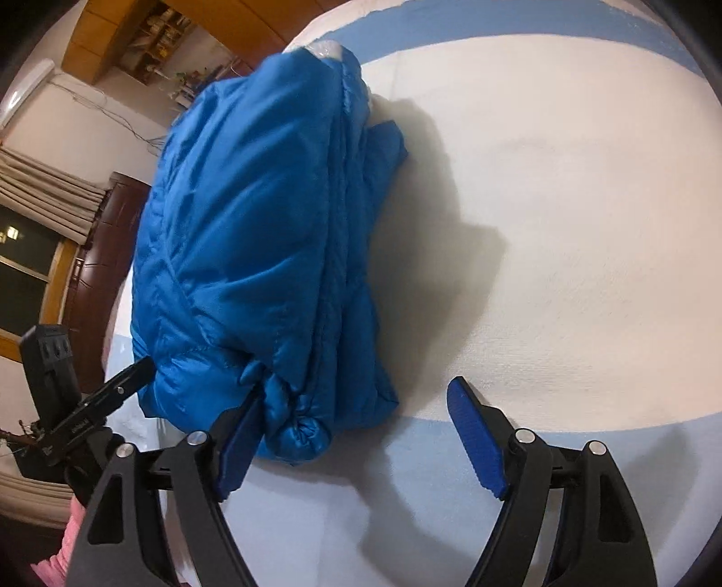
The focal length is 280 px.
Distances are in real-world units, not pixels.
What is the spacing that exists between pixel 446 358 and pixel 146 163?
2900 millimetres

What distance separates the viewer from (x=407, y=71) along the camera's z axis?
0.207 meters

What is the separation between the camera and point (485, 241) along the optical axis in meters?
0.135

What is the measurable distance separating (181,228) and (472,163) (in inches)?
6.52

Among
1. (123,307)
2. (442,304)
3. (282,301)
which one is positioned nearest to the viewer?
(282,301)

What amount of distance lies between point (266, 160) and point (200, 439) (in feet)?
0.322

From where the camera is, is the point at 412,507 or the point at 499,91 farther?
the point at 499,91

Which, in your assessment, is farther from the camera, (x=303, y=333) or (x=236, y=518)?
(x=236, y=518)

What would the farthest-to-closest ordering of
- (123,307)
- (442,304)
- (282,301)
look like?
1. (123,307)
2. (442,304)
3. (282,301)

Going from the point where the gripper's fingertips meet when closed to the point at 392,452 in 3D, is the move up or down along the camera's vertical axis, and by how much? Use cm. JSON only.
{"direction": "down", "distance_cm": 3.7}

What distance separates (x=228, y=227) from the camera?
0.283 feet

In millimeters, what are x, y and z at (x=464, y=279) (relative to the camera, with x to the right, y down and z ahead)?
(52, -14, 136)

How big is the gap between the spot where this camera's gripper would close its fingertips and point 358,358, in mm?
17

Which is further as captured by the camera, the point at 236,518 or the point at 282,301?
the point at 236,518

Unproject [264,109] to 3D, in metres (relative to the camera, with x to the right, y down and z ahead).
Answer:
(-0.039, -0.078, 0.085)

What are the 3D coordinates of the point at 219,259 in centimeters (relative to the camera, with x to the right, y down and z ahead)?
(-5.1, -1.7, 8.8)

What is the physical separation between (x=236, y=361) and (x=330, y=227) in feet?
0.220

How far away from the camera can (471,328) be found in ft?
0.420

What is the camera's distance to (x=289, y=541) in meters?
0.135

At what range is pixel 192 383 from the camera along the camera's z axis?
0.359ft

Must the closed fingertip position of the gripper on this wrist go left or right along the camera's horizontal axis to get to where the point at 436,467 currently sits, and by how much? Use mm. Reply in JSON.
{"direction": "right", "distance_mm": 34}

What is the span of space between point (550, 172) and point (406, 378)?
0.479ft

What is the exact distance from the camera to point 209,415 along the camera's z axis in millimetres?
108

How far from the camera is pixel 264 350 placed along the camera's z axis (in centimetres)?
9.3

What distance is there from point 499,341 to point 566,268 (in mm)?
51

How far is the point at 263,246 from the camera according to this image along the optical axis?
9.0 cm

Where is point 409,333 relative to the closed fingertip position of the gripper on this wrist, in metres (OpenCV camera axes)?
(0.024, -0.023, 0.014)
